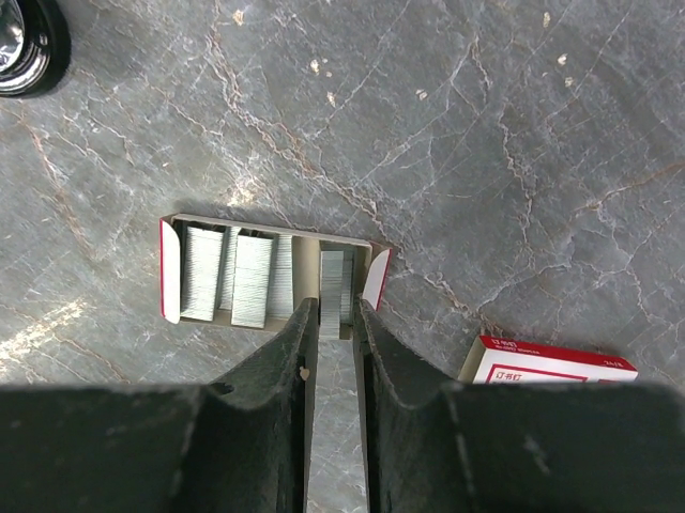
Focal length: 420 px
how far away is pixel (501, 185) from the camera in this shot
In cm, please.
~15 centimetres
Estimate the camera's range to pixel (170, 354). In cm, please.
~17 centimetres
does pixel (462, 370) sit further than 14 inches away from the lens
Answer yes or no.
no
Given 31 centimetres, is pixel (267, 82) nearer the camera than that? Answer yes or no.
yes
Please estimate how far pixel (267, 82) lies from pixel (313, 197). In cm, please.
~4 centimetres
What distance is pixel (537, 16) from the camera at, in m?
~0.12 metres
